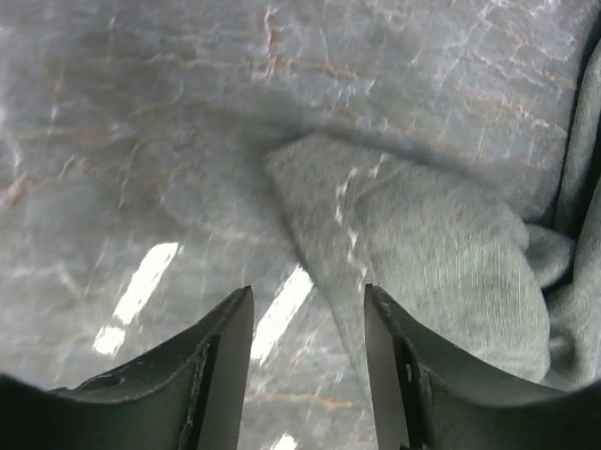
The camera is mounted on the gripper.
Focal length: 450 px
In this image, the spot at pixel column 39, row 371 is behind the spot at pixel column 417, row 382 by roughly 8.5 cm.
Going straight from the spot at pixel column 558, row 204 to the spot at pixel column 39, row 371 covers 27.0 cm.
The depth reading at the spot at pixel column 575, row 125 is 23.5 cm.
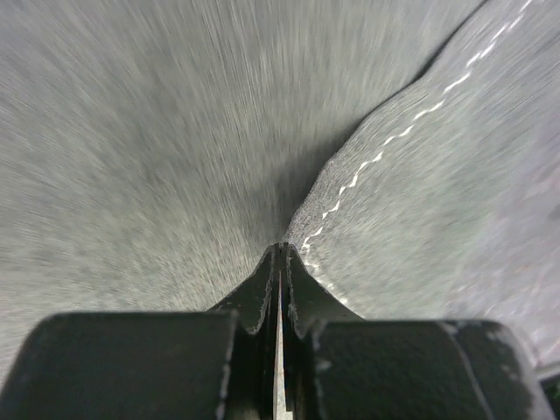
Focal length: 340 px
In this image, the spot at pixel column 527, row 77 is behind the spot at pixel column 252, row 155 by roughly 5.2 cm.
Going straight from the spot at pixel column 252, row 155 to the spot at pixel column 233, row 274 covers 6.8 cm.
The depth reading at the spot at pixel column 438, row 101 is 19.6 cm.
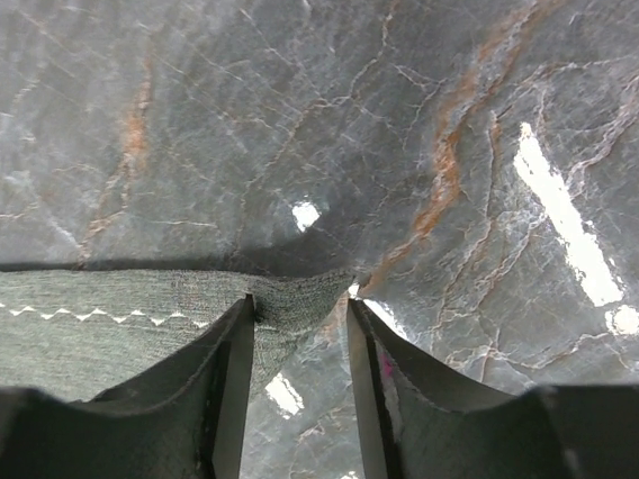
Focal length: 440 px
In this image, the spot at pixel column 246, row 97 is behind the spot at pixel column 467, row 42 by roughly 2.3 cm.
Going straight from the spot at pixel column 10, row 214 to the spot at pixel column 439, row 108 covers 19.2 cm.
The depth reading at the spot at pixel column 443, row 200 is 13.9 cm.
